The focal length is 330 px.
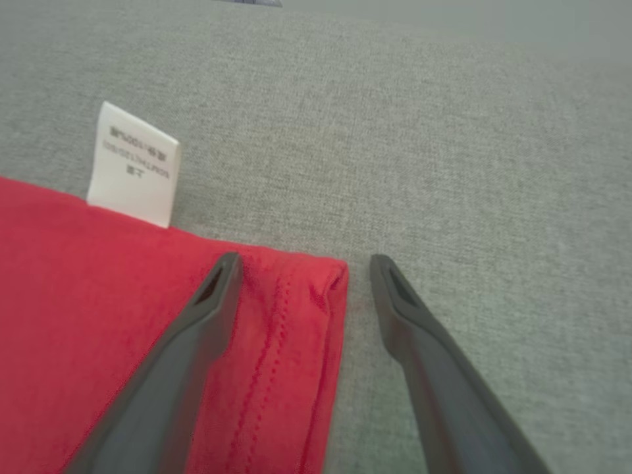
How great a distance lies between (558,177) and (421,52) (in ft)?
0.31

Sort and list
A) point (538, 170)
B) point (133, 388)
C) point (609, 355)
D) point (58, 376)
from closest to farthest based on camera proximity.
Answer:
point (133, 388), point (58, 376), point (609, 355), point (538, 170)

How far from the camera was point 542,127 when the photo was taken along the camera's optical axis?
0.507 feet

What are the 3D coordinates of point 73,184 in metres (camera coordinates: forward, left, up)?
(0.112, 0.089, 0.019)

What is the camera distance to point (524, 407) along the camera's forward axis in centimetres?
9.3

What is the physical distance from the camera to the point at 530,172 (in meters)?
0.14

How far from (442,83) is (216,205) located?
0.418ft

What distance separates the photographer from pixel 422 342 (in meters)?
0.07

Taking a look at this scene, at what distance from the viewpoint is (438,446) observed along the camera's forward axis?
0.06 m

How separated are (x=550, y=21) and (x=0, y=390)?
0.60m

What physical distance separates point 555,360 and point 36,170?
18.9 cm

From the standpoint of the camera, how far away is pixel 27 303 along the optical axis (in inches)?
3.46

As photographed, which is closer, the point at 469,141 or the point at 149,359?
the point at 149,359

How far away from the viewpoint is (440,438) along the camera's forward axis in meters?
0.06

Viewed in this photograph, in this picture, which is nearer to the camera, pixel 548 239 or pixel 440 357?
pixel 440 357

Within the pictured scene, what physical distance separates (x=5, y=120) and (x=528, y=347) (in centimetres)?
21.4

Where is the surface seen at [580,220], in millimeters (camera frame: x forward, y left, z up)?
(129, -101, 6)

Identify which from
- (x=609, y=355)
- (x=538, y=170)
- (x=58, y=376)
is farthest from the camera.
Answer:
(x=538, y=170)

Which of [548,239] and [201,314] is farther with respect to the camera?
[548,239]

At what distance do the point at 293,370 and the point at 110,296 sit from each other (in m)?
0.06

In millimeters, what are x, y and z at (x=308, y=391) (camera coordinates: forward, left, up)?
(85, 2, -41)

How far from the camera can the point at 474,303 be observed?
0.11 metres

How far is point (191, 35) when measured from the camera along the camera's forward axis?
0.559 feet
